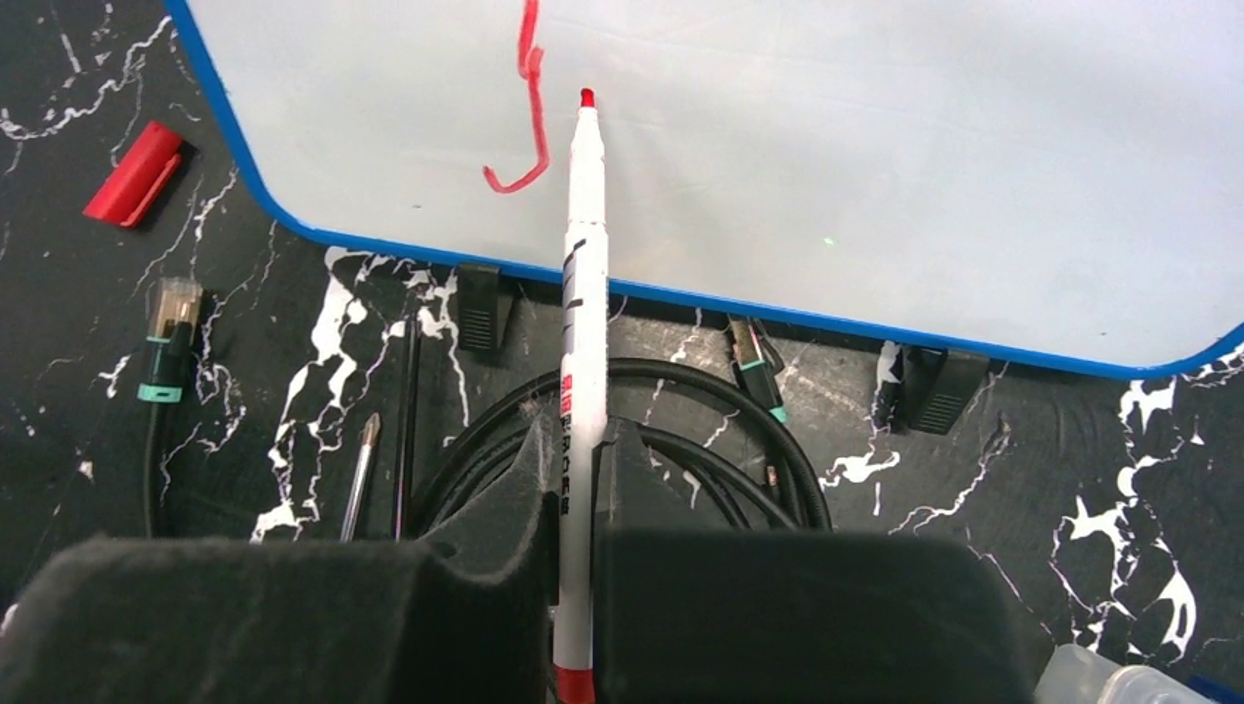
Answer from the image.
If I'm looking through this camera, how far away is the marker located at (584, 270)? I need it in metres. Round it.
0.14
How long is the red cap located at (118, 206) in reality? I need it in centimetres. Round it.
4
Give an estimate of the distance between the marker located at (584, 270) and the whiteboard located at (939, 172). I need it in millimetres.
96
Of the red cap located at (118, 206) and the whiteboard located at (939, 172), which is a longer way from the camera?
red cap
